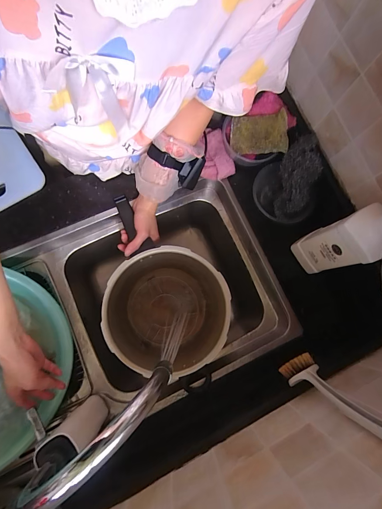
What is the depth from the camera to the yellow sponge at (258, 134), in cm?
59.8
